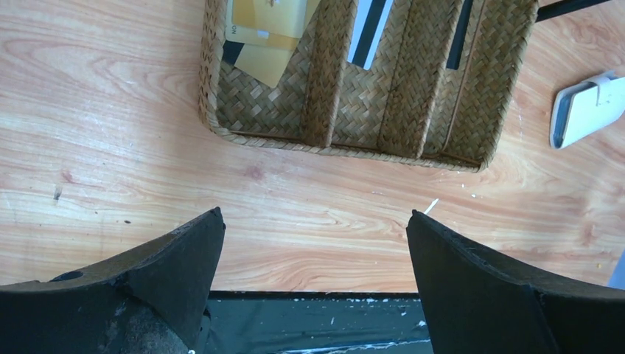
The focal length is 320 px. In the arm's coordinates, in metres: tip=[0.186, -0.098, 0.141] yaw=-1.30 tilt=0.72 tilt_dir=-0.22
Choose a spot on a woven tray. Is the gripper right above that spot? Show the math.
Woven tray: pixel (413, 112)
Spot straight below the gripper: (253, 160)
Gap right in the image ≈ 0.127 m
Gap up in the image ≈ 0.042 m
Image right, in the arm's axes = (cos(yaw), sin(yaw)) = (cos(-1.30), sin(-1.30)) = (0.267, -0.964)
Image up, in the arm's axes = (-sin(yaw), cos(yaw)) = (0.964, 0.267)
Move = gap right × image right + gap up × image up = 0.127 × (0.267, -0.964) + 0.042 × (0.964, 0.267) = (0.074, -0.111) m
Goal = tip + move = (0.186, -0.098) + (0.074, -0.111) = (0.260, -0.209) m
Length of the move = √(0.074² + (-0.111)²) = 0.133 m
Lined up (within 0.02 m)? 0.133 ≥ 0.02, so no
